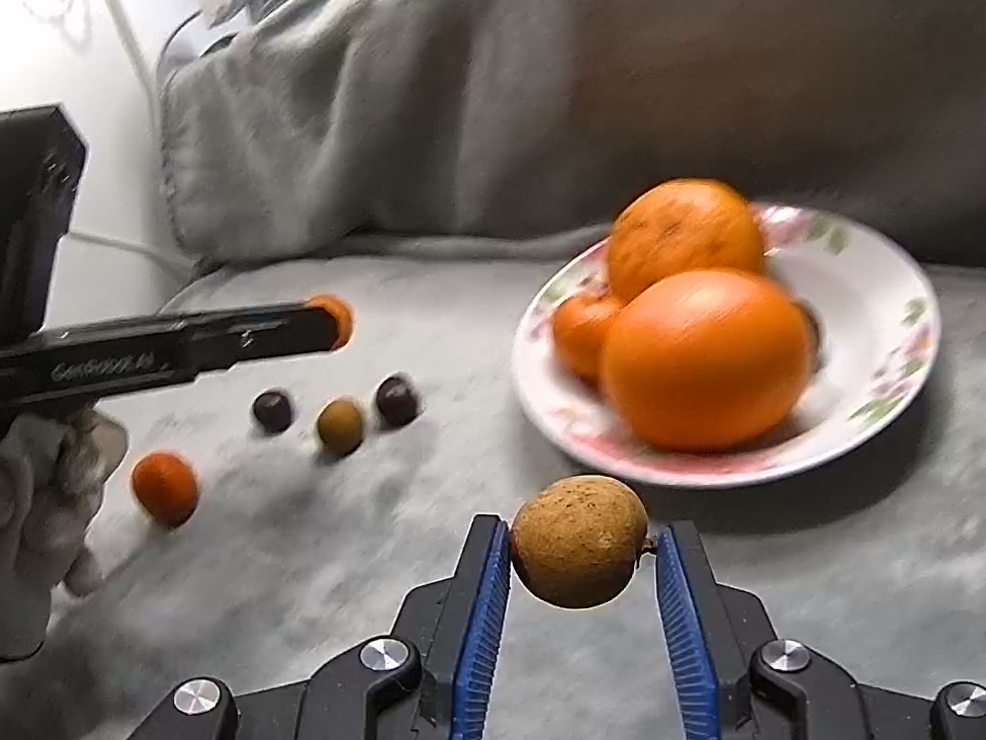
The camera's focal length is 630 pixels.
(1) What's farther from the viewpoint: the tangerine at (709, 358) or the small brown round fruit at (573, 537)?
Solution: The tangerine.
